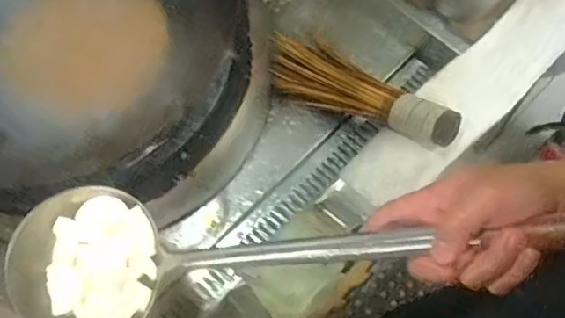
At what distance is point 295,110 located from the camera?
2.690 ft

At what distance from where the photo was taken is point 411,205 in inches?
17.58

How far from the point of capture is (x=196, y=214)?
791 millimetres

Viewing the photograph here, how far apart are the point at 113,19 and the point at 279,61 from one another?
0.23 meters

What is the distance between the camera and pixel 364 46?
35.12 inches

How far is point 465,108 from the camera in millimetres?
740

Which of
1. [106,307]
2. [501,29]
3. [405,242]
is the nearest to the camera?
[405,242]

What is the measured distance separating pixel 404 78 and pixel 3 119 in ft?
1.81

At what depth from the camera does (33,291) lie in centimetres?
53.8

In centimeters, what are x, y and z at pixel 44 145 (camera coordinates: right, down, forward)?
(-27.3, -1.6, 64.7)

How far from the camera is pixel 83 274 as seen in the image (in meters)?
0.53

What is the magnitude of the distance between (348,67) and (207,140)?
8.96 inches

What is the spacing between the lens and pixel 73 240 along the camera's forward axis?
1.768 feet

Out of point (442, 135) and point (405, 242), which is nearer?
point (405, 242)

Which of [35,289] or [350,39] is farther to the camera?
[350,39]

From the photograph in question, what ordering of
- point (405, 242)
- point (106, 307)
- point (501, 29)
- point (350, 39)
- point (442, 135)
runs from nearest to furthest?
point (405, 242), point (106, 307), point (442, 135), point (501, 29), point (350, 39)

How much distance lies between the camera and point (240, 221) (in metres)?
0.79

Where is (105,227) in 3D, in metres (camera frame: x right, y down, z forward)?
(-0.172, 0.066, 0.547)

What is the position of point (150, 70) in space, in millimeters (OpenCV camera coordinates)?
(-167, -112, 713)

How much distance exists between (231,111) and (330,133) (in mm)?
154

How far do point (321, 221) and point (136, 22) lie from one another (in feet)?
1.12

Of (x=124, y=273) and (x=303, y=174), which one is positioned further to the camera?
(x=303, y=174)

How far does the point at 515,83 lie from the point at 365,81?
0.662 ft
